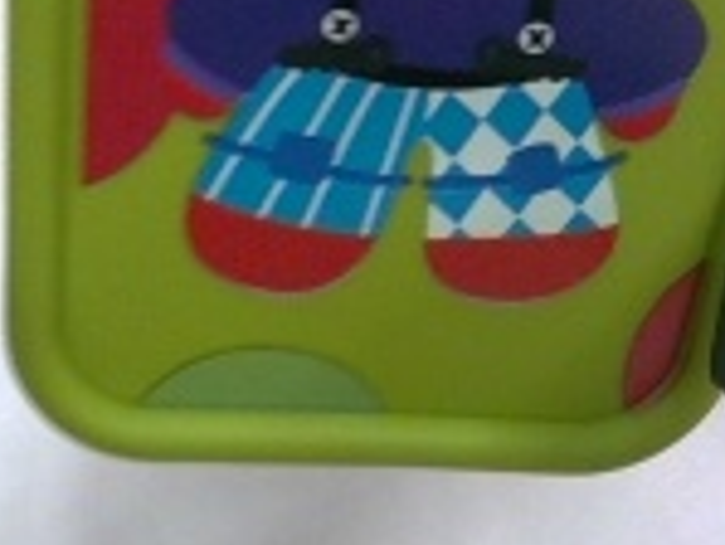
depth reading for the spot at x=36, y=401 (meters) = 0.106
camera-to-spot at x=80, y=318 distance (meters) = 0.104
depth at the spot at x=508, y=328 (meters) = 0.113
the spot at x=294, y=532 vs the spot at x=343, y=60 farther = spot at x=294, y=532
